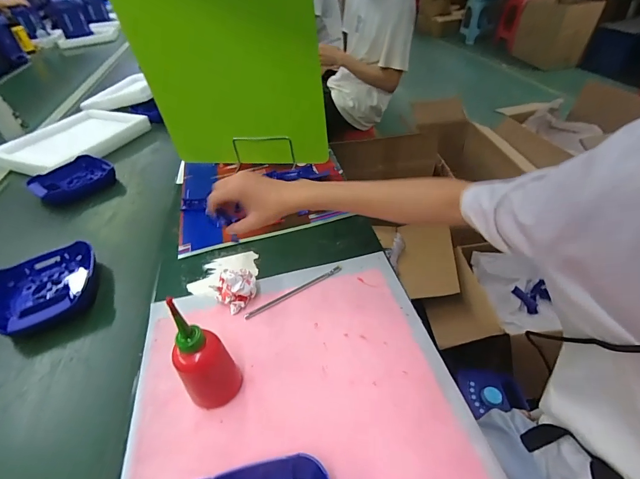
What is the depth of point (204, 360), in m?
0.380
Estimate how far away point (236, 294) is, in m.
0.527
